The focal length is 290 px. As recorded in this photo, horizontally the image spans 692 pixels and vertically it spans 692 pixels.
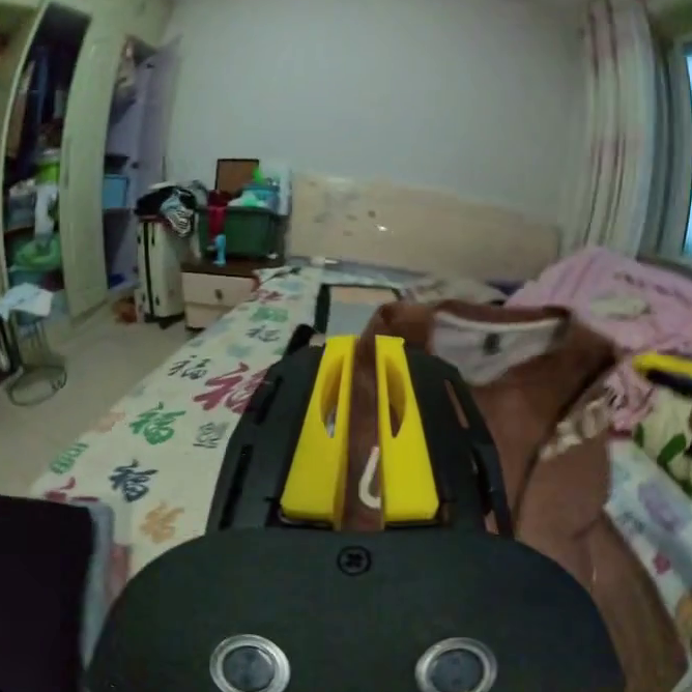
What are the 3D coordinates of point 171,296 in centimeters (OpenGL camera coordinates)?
(-122.8, 33.2, -182.9)

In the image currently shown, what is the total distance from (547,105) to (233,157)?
94.25 inches

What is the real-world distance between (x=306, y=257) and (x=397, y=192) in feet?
2.543

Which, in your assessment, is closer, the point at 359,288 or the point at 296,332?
the point at 296,332

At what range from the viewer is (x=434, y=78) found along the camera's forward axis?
4.664 feet

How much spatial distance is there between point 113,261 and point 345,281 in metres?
2.161

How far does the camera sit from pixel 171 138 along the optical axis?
1.691m

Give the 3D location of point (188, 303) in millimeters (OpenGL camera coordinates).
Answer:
(-976, 255, -1645)

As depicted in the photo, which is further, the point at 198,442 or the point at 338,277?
the point at 338,277

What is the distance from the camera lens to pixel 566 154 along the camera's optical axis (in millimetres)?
1514

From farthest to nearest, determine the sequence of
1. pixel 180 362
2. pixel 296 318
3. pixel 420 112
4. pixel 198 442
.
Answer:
1. pixel 420 112
2. pixel 296 318
3. pixel 180 362
4. pixel 198 442

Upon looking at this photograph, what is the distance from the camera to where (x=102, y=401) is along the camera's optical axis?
116.3 centimetres

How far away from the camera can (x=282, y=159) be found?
1775 millimetres

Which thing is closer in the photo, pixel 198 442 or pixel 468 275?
pixel 198 442

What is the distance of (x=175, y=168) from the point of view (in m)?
1.807

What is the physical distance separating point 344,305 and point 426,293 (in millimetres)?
487

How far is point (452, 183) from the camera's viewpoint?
176.3 cm

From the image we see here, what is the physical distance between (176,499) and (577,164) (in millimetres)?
2671

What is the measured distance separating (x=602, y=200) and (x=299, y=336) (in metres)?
1.877

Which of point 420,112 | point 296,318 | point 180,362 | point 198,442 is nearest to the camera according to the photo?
point 198,442

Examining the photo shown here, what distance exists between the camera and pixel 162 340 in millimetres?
1728

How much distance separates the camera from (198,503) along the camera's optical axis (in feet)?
1.204

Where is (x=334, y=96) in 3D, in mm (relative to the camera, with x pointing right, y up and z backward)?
(-105, 1689, -1548)
